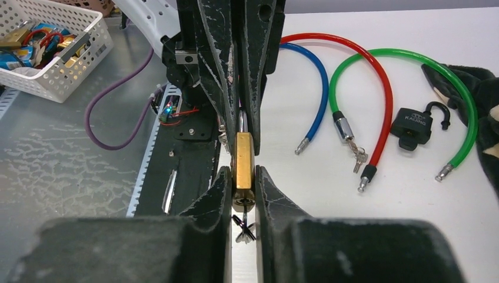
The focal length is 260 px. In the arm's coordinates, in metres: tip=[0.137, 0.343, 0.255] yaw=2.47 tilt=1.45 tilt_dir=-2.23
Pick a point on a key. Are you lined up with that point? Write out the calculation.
Key: pixel (361, 155)
Going straight down, the gripper lands at: (258, 247)
Error right in the picture ≈ 0.170 m
Error up in the picture ≈ 0.136 m
Picture right, in the arm's axes = (cos(yaw), sin(yaw)) = (cos(2.47), sin(2.47)) = (-0.783, 0.622)
Picture up, in the arm's axes = (-sin(yaw), cos(yaw)) = (-0.622, -0.783)
Move = error right * picture right + error up * picture up = 0.170 * (-0.783, 0.622) + 0.136 * (-0.622, -0.783) = (-0.218, -0.001) m
New position = tip + move = (0.137, 0.343) + (-0.218, -0.001) = (-0.081, 0.342) m
Length of the move = sqrt((-0.218)^2 + (-0.001)^2) = 0.218 m
Lined up (within 0.02 m)? 0.218 >= 0.02, so no
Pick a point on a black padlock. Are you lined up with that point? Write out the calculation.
Black padlock: pixel (411, 126)
Going straight down, the gripper lands at: (258, 247)
Error right in the picture ≈ 0.250 m
Error up in the picture ≈ 0.172 m
Picture right, in the arm's axes = (cos(yaw), sin(yaw)) = (cos(2.47), sin(2.47)) = (-0.783, 0.622)
Picture up, in the arm's axes = (-sin(yaw), cos(yaw)) = (-0.622, -0.783)
Move = error right * picture right + error up * picture up = 0.250 * (-0.783, 0.622) + 0.172 * (-0.622, -0.783) = (-0.303, 0.021) m
New position = tip + move = (0.137, 0.343) + (-0.303, 0.021) = (-0.166, 0.364) m
Length of the move = sqrt((-0.303)^2 + 0.021^2) = 0.304 m
Lined up (within 0.02 m)? 0.304 >= 0.02, so no
